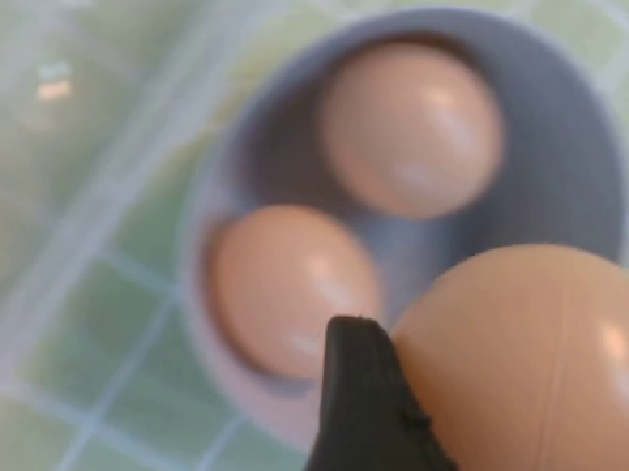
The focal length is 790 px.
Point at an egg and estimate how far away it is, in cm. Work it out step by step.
Location: (411, 121)
Edge pixels: (320, 121), (503, 139)
Size in pixels = sqrt((503 - 320)^2 + (139 - 121)^2) = 184 px
True size: about 5.0 cm
Distance = focal length * true size / size in pixels = 790 * 5.0 / 184 = 21.5 cm
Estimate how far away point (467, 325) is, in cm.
11.0
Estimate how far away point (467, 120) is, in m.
0.206
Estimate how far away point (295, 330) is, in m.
0.208
